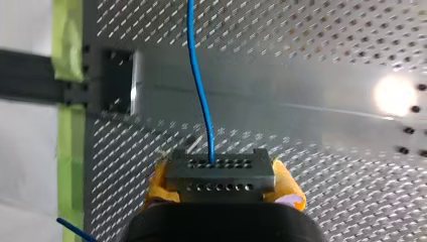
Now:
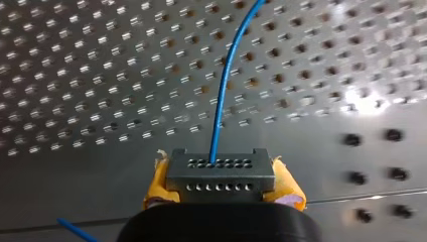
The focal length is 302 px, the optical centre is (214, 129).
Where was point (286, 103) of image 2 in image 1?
[391, 58]
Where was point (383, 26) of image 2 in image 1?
out of view
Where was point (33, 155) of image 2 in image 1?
[234, 53]
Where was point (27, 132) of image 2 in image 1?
[235, 39]
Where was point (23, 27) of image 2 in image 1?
out of view
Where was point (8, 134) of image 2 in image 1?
[223, 37]
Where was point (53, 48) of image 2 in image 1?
out of view
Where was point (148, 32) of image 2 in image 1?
out of view
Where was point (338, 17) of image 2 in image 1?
out of view
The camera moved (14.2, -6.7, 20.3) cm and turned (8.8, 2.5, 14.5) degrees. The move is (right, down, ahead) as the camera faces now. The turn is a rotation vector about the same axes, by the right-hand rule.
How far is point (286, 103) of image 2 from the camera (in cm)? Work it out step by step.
In image 1: (391, 58)
Lens distortion: small
With the camera's turn undone = (391, 58) rotated by (-8.8, -2.5, -14.5) degrees = (352, 68)
Disparity in x = 352 - 286 = 66 px
Pixels from centre = 352 - 214 = 138 px
Depth = (focal length * move right - pixels from centre * move ahead) / disparity = (302 * 14.2 - 138 * 20.3) / 66 = (4288.4 - 2801.4) / 66 = 1487 / 66 = 22.5 cm
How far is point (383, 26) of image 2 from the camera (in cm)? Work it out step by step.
In image 1: out of view, so can't triangulate
Estimated depth ~ 22.4 cm
